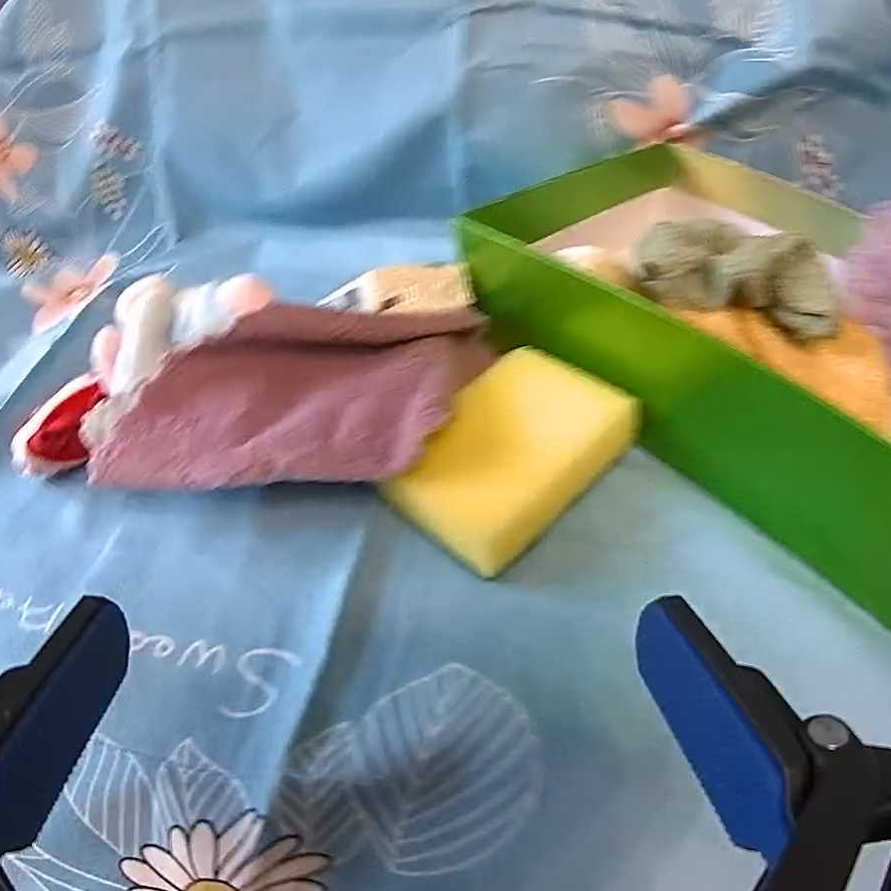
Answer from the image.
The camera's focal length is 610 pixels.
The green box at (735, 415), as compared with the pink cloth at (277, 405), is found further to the right in the image.
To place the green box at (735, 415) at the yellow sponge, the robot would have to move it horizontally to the left in the image.
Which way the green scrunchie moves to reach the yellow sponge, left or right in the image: left.
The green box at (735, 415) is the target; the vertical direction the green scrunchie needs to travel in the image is down.
